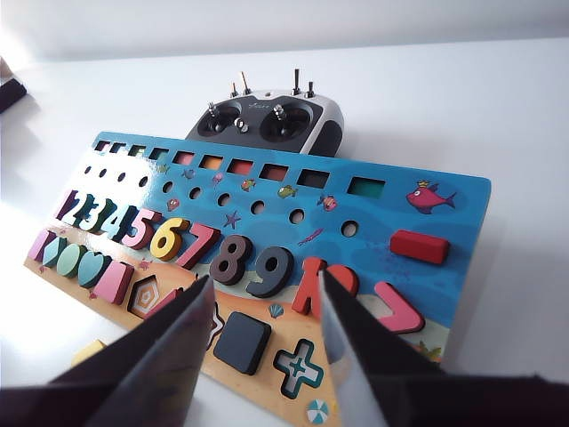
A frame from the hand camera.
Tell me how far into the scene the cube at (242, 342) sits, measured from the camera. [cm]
About 27.7 centimeters.

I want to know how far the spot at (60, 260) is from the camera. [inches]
About 16.1 inches.

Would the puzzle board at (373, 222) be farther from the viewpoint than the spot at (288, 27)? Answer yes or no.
No.

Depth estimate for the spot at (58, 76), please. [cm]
About 83.6 centimeters.

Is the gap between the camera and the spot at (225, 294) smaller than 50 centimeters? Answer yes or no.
Yes.

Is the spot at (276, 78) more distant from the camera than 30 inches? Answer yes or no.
No.

